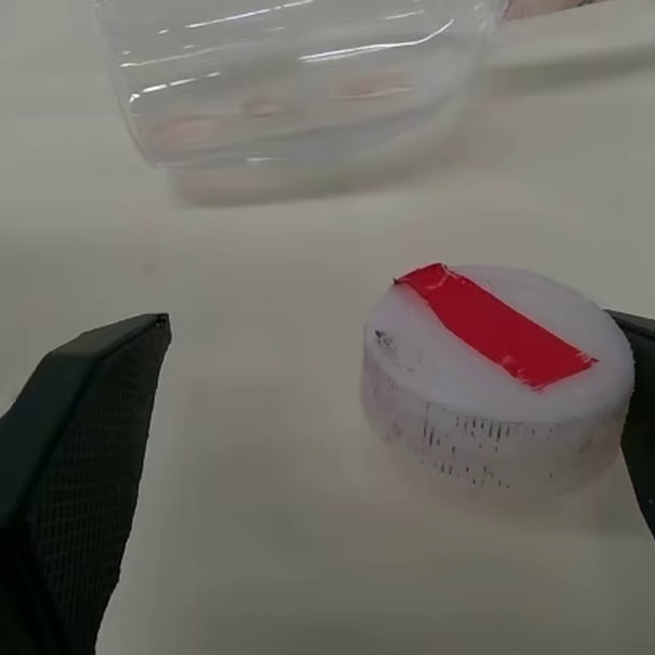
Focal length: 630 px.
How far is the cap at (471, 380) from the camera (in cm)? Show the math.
True size ≈ 3.5 cm
Opposite edges: (362, 362), (626, 406)
Apparent size = √((626 - 362)² + (406 - 362)²) = 268 px
Distance from the camera = focal length · true size / apparent size = 630 · 3.5 / 268 = 8.2 cm
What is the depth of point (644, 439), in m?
0.085
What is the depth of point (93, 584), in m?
0.068
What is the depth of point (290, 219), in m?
0.173
